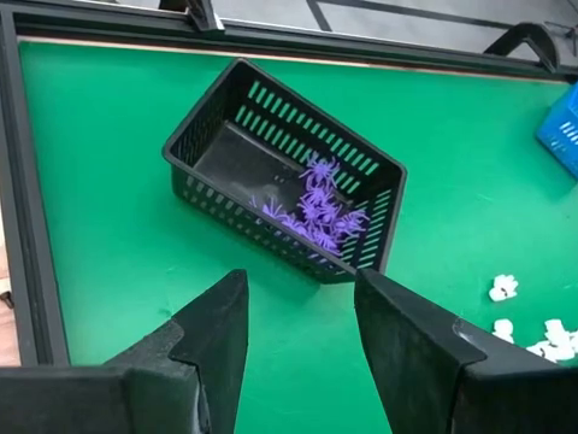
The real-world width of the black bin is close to 4.2 inches.
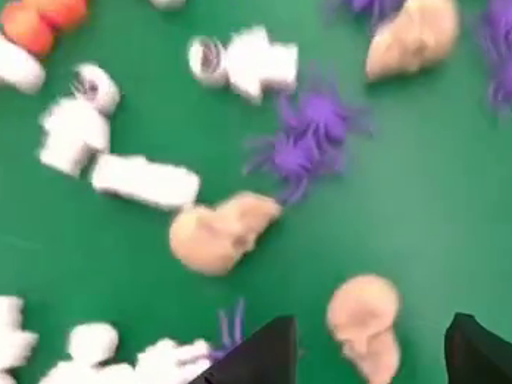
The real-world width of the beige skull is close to 0.8 inches.
